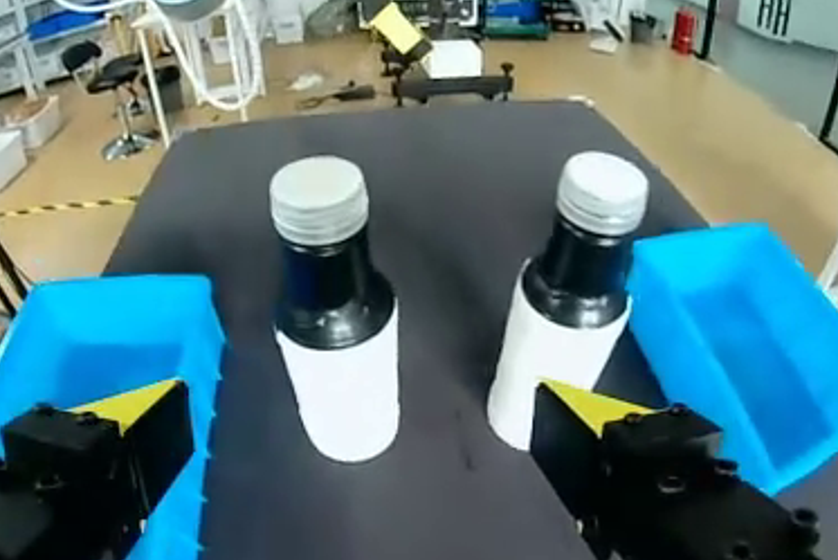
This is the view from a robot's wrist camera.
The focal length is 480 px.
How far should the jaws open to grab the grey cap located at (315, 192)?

Somewhere near 3.7 cm.

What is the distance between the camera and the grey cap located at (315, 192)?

The camera is 18.3 cm from the grey cap located at (315, 192).

